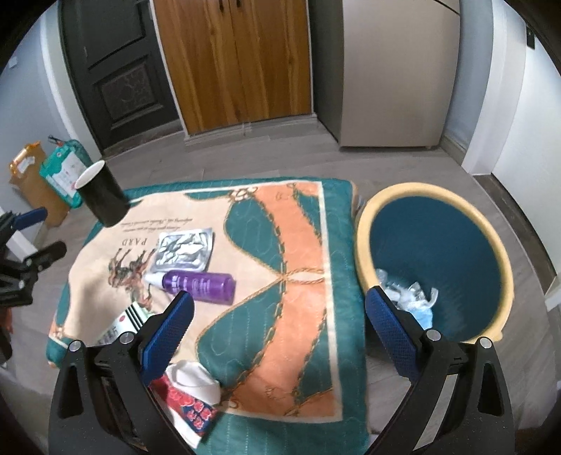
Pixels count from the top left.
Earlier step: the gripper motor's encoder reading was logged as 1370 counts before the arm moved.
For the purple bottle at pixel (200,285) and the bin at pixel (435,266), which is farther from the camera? the bin
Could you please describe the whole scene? The photo looks down on a grey floor with a patterned surface in peach and teal, on which several small items are lying, and a round container with a dark inside stands to the right. Behind them are a dark door, a wooden cupboard and a tall grey metallic panel. Black gripper parts are visible at the bottom and left edges.
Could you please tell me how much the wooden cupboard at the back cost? I'm sorry, but the photo can't tell me what the cupboard cost.
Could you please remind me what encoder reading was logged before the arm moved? The logged encoder reading was 1370 counts.
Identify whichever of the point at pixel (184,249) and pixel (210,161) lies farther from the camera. pixel (210,161)
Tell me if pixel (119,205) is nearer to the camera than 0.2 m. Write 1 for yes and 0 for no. 0
